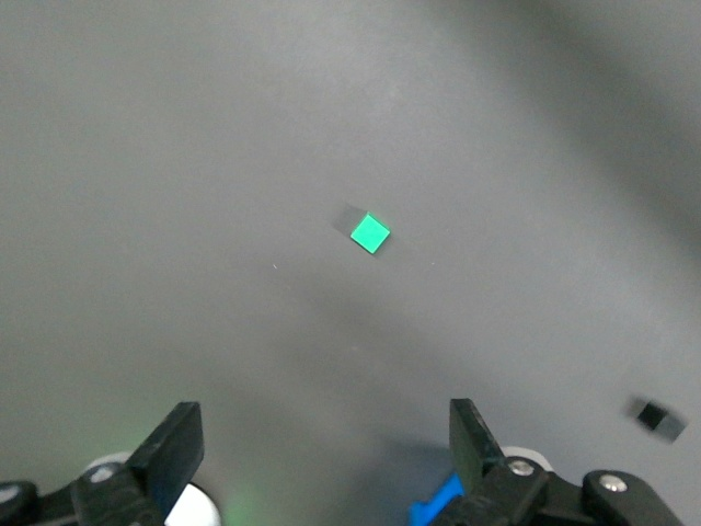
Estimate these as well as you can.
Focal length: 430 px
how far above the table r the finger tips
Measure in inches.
I'd estimate 16.0 inches.

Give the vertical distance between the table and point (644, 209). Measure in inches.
Its height is 0.0 inches.

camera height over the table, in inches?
The camera is at 21.7 inches.

